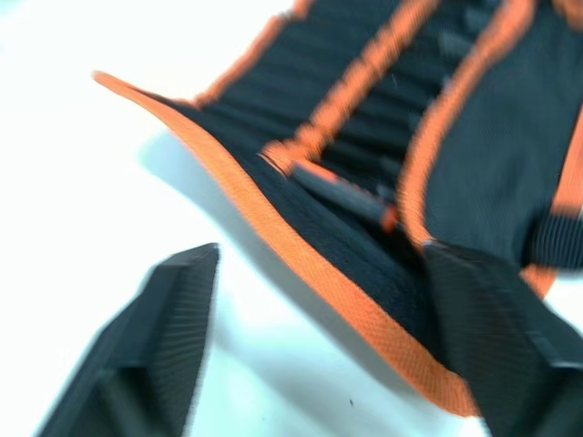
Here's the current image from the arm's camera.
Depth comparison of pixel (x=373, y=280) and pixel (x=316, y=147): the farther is pixel (x=316, y=147).
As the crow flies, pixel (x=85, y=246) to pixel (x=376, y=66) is 5.7 inches.
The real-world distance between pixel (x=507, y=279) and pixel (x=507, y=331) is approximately 0.4 inches.
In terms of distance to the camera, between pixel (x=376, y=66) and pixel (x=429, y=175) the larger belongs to pixel (x=376, y=66).
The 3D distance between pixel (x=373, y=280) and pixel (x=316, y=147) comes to 2.3 inches.
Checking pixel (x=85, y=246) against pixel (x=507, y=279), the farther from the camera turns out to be pixel (x=85, y=246).
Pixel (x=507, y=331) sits 2.4 inches from the camera.
